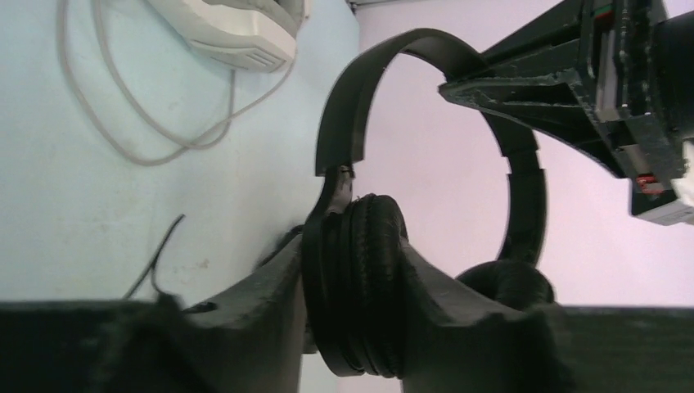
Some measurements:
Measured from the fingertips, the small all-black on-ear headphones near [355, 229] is 35 millimetres away.
